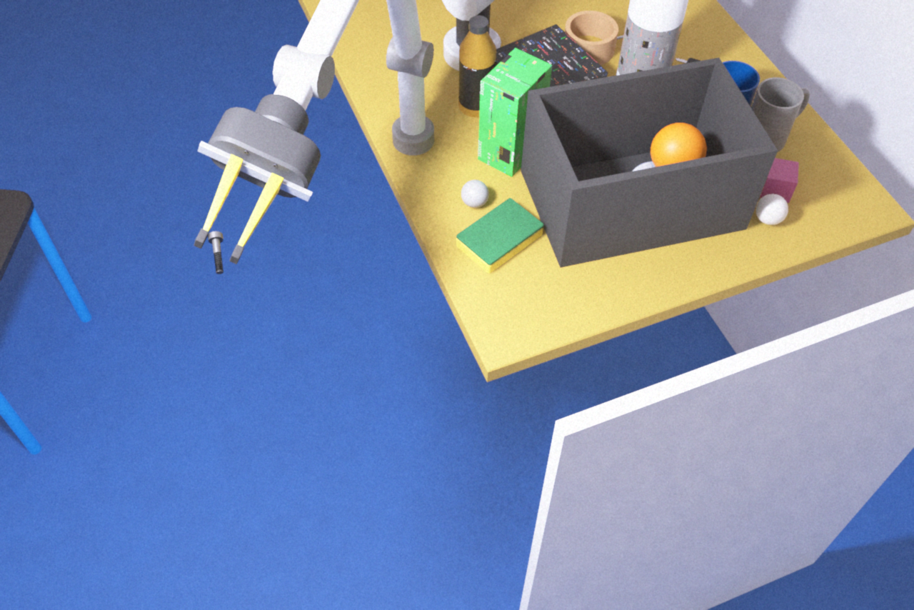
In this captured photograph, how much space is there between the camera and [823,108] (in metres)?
1.829

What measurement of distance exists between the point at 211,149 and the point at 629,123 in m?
0.707

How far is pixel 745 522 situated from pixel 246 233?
1039 millimetres

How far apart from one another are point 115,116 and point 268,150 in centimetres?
210.4

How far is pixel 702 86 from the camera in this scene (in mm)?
1460

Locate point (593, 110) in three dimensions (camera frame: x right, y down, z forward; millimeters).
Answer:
(206, -293, 1442)

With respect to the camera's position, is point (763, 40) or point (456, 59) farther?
point (763, 40)

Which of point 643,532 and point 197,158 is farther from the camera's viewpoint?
point 197,158

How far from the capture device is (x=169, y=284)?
8.379 ft

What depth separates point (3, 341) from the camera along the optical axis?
244.4 centimetres

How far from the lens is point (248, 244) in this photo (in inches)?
103.77

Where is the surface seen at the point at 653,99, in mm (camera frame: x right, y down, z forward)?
(299, -312, 1456)

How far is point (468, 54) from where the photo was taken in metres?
1.504

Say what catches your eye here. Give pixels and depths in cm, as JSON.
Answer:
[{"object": "bottle", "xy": [475, 64], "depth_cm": 151.1}, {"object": "sponge", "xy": [499, 235], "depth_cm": 142.0}]

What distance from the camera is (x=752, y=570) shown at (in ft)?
6.342

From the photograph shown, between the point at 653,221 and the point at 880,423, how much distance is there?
48.6 cm

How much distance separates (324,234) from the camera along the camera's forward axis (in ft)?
8.724

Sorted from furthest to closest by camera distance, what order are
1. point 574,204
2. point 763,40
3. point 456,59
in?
point 763,40, point 456,59, point 574,204
